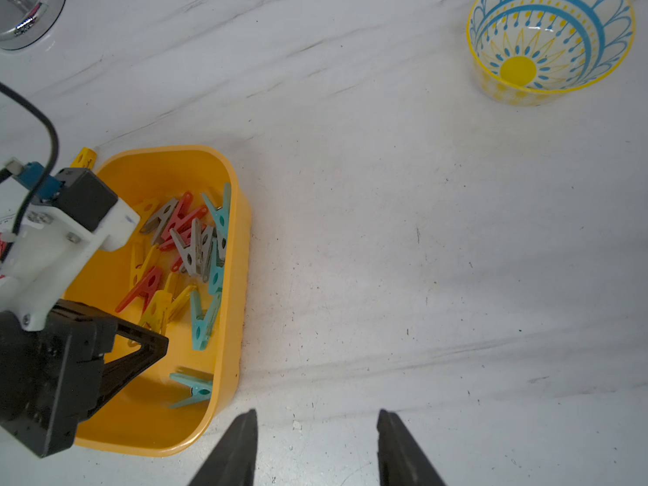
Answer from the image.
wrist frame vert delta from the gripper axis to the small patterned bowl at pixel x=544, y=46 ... Up: 13.7 cm
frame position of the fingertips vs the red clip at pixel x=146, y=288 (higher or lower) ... Lower
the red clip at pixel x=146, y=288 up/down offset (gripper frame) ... Down: 7.4 cm
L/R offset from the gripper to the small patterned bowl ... Right: 22.2 cm
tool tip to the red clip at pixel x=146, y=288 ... 28.4 cm
